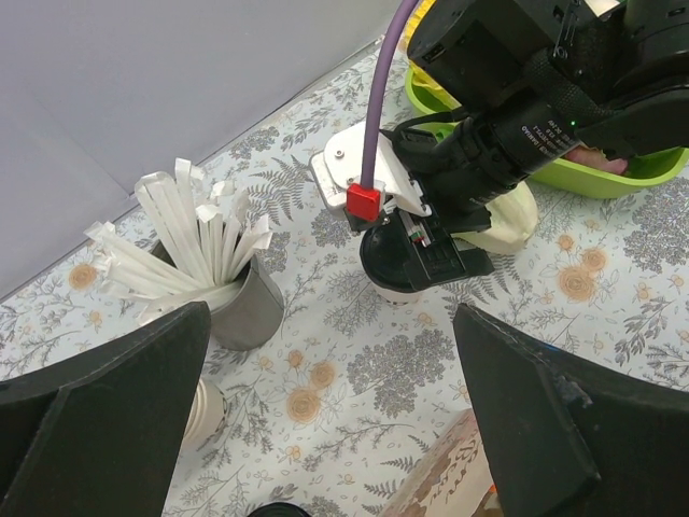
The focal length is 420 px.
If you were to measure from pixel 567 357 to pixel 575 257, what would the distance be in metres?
0.505

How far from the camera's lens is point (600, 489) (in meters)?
0.070

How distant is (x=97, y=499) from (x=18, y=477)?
0.079ft

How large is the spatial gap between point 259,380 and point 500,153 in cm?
37.7

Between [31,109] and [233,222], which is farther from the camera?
[31,109]

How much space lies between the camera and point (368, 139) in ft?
0.729

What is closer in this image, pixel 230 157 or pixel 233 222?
pixel 233 222

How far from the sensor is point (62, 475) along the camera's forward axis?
71mm

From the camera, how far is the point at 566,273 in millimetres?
527

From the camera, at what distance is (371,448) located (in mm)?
472

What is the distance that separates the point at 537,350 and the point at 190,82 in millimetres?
567

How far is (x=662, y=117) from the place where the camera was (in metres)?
0.192

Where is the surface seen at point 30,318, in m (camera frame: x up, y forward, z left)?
(-0.075, 0.564, 0.412)

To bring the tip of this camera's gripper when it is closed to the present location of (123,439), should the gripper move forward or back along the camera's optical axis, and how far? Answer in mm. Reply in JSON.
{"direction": "back", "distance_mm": 58}

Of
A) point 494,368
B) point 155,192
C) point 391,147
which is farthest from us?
point 155,192

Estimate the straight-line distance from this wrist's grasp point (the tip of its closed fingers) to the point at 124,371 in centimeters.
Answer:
7.4

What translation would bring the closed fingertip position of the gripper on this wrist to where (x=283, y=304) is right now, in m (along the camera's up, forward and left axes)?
(-0.036, 0.394, 0.066)

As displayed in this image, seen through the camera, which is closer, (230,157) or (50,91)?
(50,91)

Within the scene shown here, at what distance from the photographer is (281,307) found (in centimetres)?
52.6

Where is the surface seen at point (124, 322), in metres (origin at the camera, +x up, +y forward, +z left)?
(-0.079, 0.551, 0.278)

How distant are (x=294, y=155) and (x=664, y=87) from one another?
19.36 inches

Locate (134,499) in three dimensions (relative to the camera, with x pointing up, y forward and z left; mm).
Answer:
(-54, 96, 46)

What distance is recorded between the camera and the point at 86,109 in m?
0.486

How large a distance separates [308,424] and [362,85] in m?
0.504

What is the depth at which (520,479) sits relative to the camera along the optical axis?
98mm

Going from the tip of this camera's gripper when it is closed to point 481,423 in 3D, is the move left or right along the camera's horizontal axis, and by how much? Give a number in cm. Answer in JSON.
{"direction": "right", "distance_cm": 4.5}

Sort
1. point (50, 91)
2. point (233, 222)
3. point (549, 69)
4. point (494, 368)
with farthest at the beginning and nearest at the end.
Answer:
1. point (50, 91)
2. point (233, 222)
3. point (549, 69)
4. point (494, 368)
